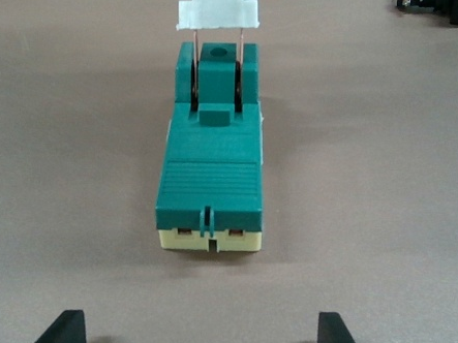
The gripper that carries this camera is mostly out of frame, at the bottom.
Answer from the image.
Along the gripper's pointing direction, would the white lever at 216,2 lie beyond a 4 centimeters advance? Answer: Yes
fingertips—the load switch at 210,167 distance? A rough figure will do. Answer: Approx. 7 centimeters
In the camera on the hand, the white lever at 216,2 is how much up or down from the gripper center line? A rough figure will do. Answer: Up 15 centimeters
